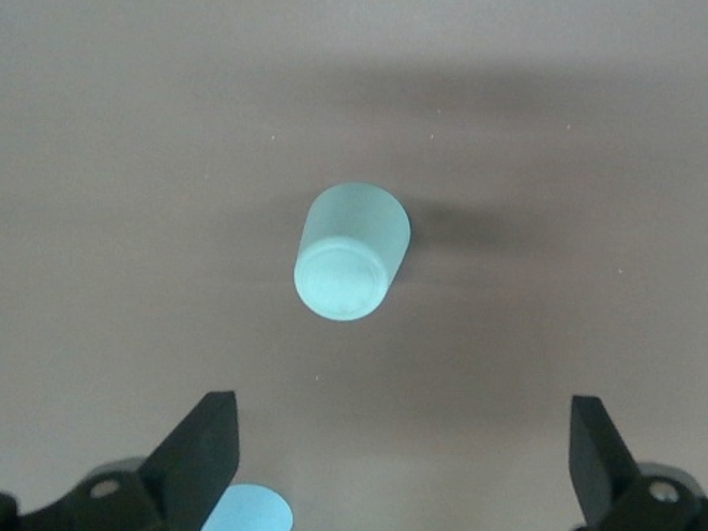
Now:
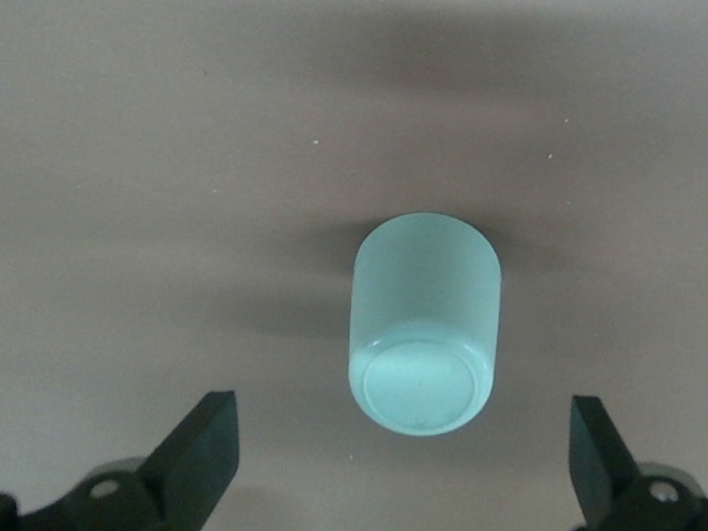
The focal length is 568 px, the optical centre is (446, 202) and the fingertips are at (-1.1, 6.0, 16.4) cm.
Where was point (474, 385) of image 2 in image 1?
[375, 283]
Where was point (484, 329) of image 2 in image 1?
[386, 249]
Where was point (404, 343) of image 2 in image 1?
[327, 252]
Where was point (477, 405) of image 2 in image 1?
[378, 296]
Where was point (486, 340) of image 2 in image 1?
[386, 255]
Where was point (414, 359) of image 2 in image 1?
[334, 263]
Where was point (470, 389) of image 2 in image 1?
[373, 285]
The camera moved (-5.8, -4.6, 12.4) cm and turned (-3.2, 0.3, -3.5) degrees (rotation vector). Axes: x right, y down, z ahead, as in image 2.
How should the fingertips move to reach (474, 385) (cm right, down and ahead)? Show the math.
Match in image 1: (375, 283)
Lens distortion: small
Corrected for the turn = (375, 283) rotated by (3.2, -0.3, 3.5) degrees = (369, 246)
Shift in y = 246 − 385 = -139 px
Pixels from centre = 246 − 202 = 44 px
Depth = (focal length × move down − pixels from centre × move ahead) ÷ shift = (568 × (-4.6) − 44 × 12.4) ÷ (-139) = (-2612.8 − 545.6) ÷ (-139) = -3158.4 ÷ (-139) = 22.7 cm
Right of the camera = (x − centre x) × depth ÷ focal length = (474 − 446) × 22.7 ÷ 568 = 1.1 cm
Down from the camera = (y − centre y) × depth ÷ focal length = (385 − 202) × 22.7 ÷ 568 = 7.3 cm
From the fingertips = (right, down, depth) − fingertips = (1.1, 7.3, 22.7) − (-1.1, 6.0, 16.4) = (2.2, 1.3, 6.3) cm
Between the fingers? no
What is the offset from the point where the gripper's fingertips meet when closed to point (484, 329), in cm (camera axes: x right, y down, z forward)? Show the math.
Match in image 1: (386, 249)
Lens distortion: small
Corrected for the turn = (386, 249) rotated by (3.2, -0.3, 3.5) degrees = (381, 213)
Shift in y = 213 − 329 = -116 px
Pixels from centre = 213 − 202 = 11 px
Depth = (focal length × move down − pixels from centre × move ahead) ÷ shift = (568 × (-4.6) − 11 × 12.4) ÷ (-116) = (-2612.8 − 136.4) ÷ (-116) = -2749.2 ÷ (-116) = 23.7 cm
Right of the camera = (x − centre x) × depth ÷ focal length = (484 − 446) × 23.7 ÷ 568 = 1.6 cm
Down from the camera = (y − centre y) × depth ÷ focal length = (329 − 202) × 23.7 ÷ 568 = 5.3 cm
From the fingertips = (right, down, depth) − fingertips = (1.6, 5.3, 23.7) − (-1.1, 6.0, 16.4) = (2.7, -0.7, 7.3) cm
Between the fingers? no
